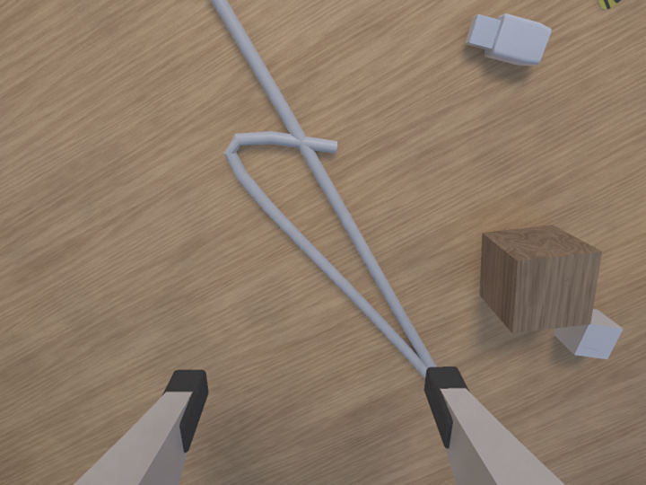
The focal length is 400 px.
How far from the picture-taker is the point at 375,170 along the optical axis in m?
0.197

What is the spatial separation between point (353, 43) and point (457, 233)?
0.351ft

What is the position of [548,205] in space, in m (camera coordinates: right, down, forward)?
(0.118, -0.019, 0.208)

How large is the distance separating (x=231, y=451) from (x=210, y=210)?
0.162 m

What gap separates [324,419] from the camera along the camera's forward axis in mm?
252

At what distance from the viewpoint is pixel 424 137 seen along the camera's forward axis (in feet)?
0.632

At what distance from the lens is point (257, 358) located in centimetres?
23.4

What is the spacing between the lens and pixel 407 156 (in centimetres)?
19.5

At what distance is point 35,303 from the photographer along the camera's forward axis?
0.705 feet

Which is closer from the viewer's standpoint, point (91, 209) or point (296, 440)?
point (91, 209)

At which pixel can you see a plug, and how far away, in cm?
(509,39), 16.9 cm

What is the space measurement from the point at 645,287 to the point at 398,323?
0.468 feet

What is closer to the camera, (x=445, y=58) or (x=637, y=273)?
(x=445, y=58)

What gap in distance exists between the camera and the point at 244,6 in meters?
0.170

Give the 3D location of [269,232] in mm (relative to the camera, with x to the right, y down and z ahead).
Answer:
(-28, -5, 206)

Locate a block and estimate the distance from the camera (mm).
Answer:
(538, 277), 180 mm

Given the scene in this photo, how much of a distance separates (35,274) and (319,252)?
0.492ft

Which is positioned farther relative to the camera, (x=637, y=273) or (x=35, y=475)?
(x=35, y=475)

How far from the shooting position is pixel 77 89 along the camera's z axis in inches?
7.02
